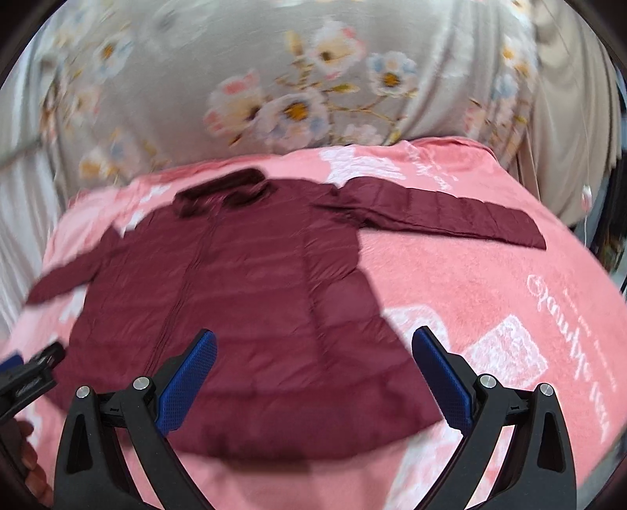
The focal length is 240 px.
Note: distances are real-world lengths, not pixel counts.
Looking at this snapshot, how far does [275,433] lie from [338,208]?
35.8 centimetres

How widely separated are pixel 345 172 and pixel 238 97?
1.158 ft

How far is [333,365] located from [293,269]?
149 mm

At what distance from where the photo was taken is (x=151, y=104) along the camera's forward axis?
0.45m

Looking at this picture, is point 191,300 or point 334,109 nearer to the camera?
point 191,300

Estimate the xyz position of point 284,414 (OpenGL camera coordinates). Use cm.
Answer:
(-2.5, -12.1, -16.7)

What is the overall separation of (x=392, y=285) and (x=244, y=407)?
0.703 feet

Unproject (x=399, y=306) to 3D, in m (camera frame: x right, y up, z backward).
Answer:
(0.096, -0.050, -0.264)

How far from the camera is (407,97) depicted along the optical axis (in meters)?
0.58

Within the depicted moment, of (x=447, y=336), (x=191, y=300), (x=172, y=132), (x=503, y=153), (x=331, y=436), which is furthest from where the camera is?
(x=503, y=153)

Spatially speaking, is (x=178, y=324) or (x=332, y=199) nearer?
(x=178, y=324)

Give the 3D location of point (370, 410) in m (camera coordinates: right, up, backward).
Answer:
(0.043, -0.116, -0.162)

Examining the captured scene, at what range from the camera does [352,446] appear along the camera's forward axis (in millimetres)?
144

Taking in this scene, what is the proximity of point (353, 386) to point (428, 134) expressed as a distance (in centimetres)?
77.7

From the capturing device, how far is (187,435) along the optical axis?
15.1 centimetres

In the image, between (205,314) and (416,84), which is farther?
(416,84)

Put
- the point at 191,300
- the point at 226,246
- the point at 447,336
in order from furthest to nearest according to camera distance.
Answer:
the point at 226,246 > the point at 191,300 > the point at 447,336

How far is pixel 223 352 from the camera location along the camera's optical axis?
0.739 ft

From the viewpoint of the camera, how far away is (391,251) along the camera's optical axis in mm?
339

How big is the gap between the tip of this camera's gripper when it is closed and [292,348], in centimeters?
10.8

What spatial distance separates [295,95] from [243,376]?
658 mm

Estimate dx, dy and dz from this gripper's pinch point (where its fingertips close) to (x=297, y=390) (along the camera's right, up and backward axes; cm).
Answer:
(-1.7, -7.2, -5.7)

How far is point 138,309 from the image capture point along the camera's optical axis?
0.29 m

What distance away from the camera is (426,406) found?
0.16 m

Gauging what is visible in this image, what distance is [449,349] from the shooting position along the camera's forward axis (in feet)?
0.69

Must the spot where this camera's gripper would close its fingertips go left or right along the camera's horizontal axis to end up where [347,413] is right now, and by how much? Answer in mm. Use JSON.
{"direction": "right", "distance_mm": 23}

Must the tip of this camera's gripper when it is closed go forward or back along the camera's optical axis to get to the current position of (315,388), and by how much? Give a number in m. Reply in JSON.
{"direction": "forward", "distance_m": 0.057}
